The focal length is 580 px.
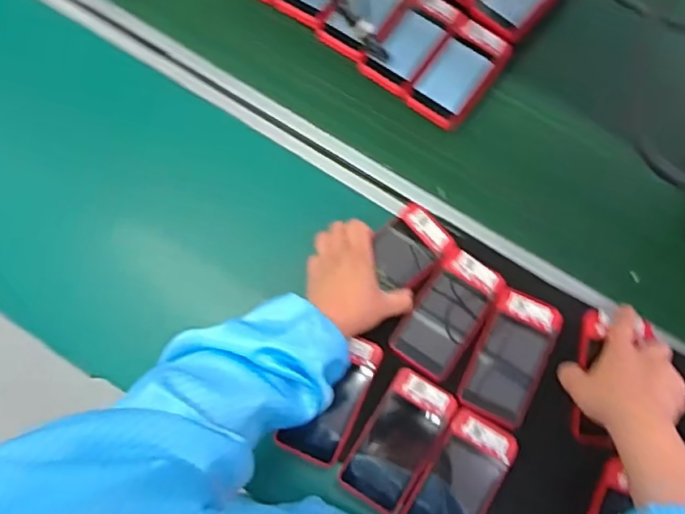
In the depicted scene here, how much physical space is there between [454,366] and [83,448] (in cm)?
33.3

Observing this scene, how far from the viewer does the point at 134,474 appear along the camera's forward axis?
291 millimetres

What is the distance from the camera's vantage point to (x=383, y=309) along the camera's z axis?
536 millimetres

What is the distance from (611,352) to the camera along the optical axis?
0.502m

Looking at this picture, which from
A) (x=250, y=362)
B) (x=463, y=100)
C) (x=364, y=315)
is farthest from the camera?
(x=463, y=100)

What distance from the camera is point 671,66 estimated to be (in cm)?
72.6

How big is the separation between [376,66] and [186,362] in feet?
1.302

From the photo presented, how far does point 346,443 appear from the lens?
532mm

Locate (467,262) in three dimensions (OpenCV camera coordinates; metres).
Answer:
(0.122, 0.005, 0.561)

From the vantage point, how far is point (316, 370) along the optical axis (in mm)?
419

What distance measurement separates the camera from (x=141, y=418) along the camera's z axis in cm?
33.2

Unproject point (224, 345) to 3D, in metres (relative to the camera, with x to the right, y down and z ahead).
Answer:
(-0.082, 0.063, 0.415)

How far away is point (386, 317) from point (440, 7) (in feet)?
1.139

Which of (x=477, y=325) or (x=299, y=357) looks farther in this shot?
(x=477, y=325)

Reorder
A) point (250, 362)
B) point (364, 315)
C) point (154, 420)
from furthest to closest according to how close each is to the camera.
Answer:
point (364, 315) > point (250, 362) > point (154, 420)

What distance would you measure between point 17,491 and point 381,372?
33.1cm

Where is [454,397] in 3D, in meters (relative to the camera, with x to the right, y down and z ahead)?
(0.103, 0.130, 0.529)

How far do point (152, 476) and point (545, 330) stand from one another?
0.377m

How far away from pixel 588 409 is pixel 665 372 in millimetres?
77

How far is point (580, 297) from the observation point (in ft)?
1.820

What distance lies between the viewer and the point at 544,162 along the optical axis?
63.4 cm

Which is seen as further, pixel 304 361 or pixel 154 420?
pixel 304 361

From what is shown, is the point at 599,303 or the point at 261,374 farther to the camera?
the point at 599,303
